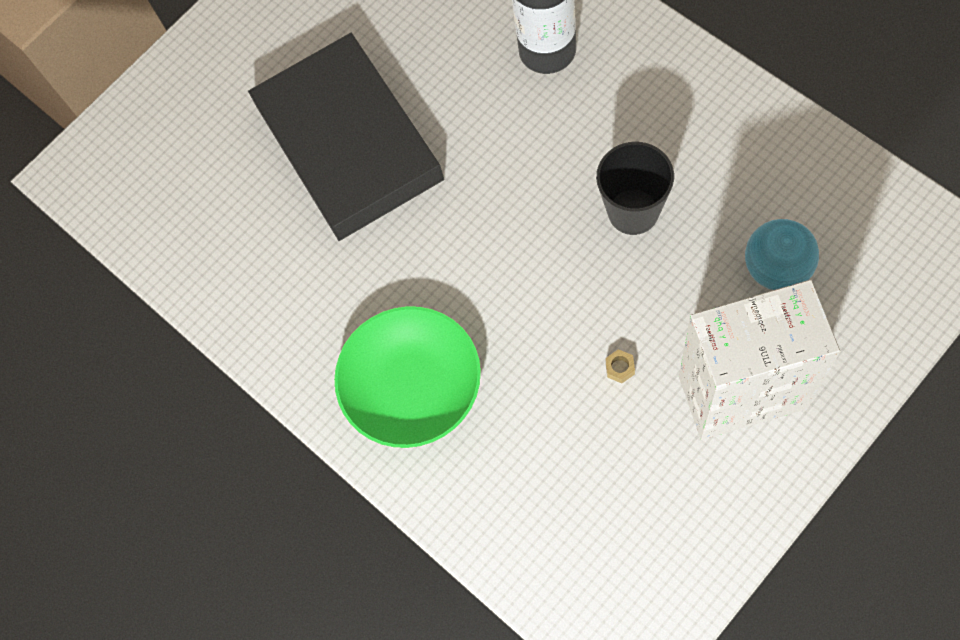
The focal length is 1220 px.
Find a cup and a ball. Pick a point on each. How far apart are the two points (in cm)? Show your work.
Cup: at (634, 185), depth: about 118.6 cm
Ball: at (781, 254), depth: about 109.1 cm
Gap across the image: about 14.0 cm
Depth gap = 118.6 - 109.1 = 9.5 cm
Total distance = sqrt(gap across the image^2 + depth gap^2) = sqrt(14.0^2 + 9.5^2) = 16.9 cm
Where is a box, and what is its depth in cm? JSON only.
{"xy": [756, 359], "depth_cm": 95.1}
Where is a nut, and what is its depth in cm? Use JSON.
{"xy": [622, 357], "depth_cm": 113.0}
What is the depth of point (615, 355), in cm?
112.7
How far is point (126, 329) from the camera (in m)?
2.14
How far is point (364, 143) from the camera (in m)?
1.21
